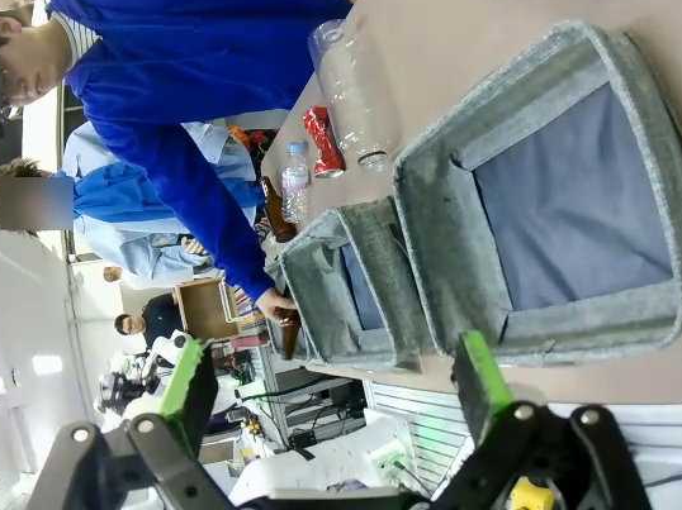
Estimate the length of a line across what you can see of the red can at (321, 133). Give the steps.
Actual span: about 12.6 cm
Edge pixels: (316, 106), (331, 176)
Span in the image = sqrt((331 - 316)^2 + (176 - 106)^2) = 72 px
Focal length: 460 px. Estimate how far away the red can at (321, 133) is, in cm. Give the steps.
Distance = focal length * actual span / span in the image = 460 * 12.6 / 72 = 80.5 cm
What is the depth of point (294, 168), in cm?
93.6
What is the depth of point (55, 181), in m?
1.272
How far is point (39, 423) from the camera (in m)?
2.988
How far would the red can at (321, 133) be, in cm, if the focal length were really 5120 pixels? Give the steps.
Distance = focal length * actual span / span in the image = 5120 * 12.6 / 72 = 896.0 cm
